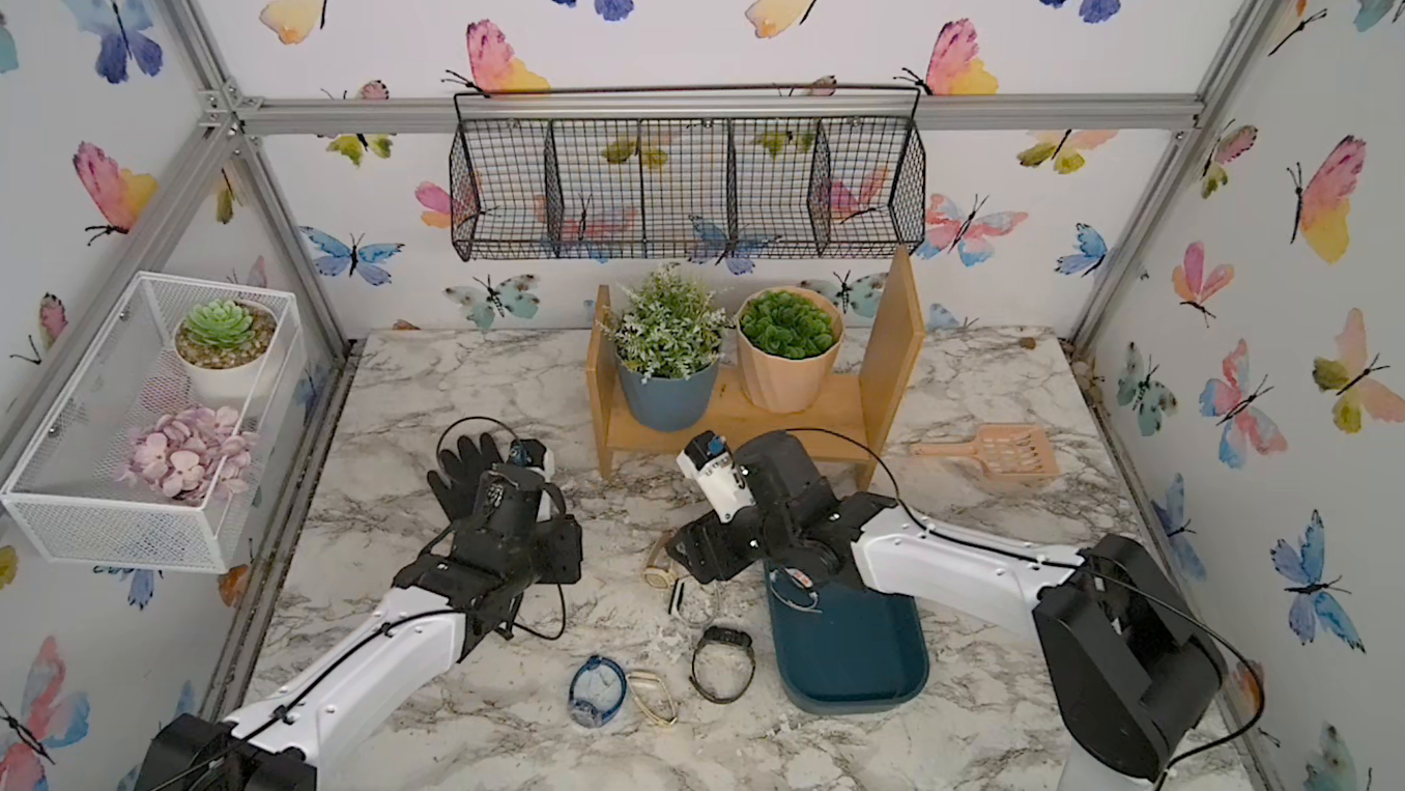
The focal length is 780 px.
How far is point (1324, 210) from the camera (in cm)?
79.5
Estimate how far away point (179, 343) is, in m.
0.73
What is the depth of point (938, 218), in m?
1.12
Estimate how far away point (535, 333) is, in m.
1.24
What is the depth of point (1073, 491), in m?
1.06
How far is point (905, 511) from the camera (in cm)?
65.5
